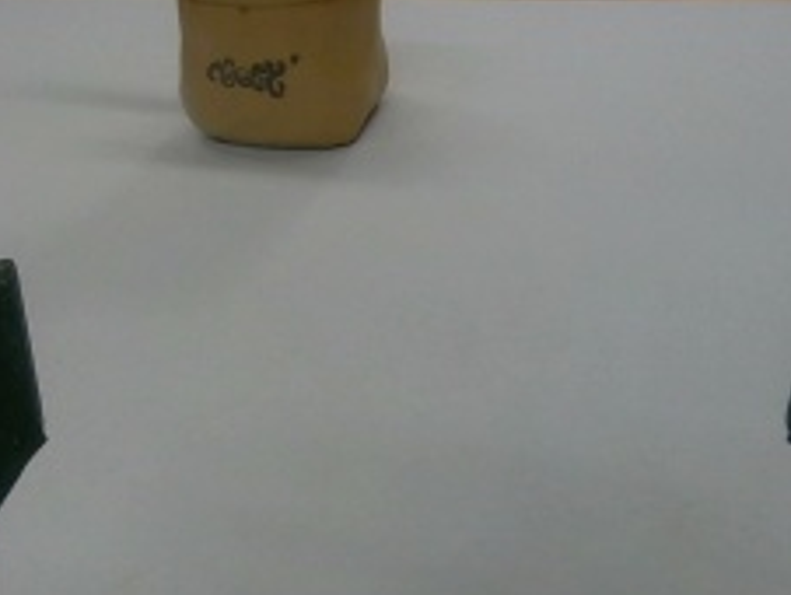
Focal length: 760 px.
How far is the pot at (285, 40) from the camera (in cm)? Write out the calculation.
True size ≈ 7.6 cm
Edge pixels: (179, 32), (379, 20)
Apparent size = √((379 - 179)² + (32 - 20)²) = 200 px
Distance from the camera = focal length · true size / apparent size = 760 · 7.6 / 200 = 28.9 cm
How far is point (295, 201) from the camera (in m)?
0.275
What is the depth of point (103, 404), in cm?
20.5
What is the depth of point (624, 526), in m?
0.158
